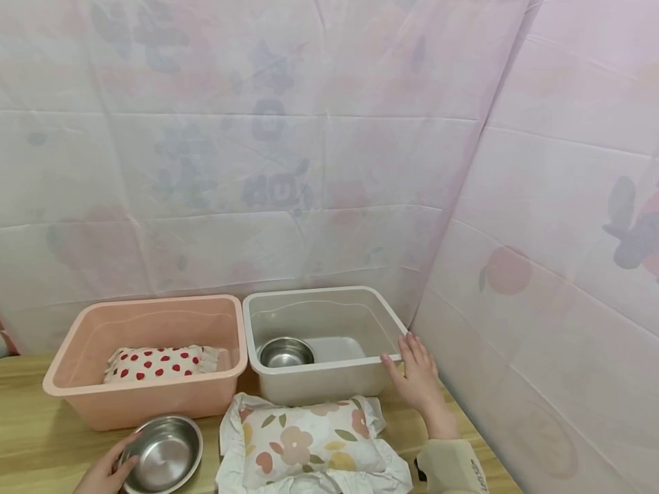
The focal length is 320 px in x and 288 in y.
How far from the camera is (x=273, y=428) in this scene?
21.27 inches

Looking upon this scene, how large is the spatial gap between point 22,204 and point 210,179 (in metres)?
0.31

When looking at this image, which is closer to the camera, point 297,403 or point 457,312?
point 297,403

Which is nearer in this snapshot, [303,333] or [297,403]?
[297,403]

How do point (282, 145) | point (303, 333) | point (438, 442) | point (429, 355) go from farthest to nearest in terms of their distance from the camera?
point (303, 333) → point (429, 355) → point (282, 145) → point (438, 442)

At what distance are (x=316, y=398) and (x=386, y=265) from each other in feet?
1.21

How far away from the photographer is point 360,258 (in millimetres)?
778

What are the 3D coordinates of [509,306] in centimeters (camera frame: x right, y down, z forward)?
(31.8, 11.8, 62.7)

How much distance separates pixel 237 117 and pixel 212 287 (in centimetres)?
39.8

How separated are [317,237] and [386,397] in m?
0.40

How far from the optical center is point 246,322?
61.9 centimetres

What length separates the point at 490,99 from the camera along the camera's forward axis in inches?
24.58

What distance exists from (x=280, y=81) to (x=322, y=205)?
0.27m

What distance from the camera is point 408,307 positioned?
87.3 cm

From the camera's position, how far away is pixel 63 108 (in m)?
0.41

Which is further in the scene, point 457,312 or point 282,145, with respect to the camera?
point 457,312

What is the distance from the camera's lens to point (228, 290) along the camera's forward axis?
2.295 feet

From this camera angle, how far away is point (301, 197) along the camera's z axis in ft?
2.09

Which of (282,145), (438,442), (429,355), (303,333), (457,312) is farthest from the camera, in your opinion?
(303,333)

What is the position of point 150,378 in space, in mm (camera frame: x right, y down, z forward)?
(-351, 288, 581)

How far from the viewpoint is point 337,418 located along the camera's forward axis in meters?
0.57

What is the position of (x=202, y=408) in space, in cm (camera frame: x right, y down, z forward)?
(-24.1, 34.4, 58.0)

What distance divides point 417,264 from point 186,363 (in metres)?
0.58
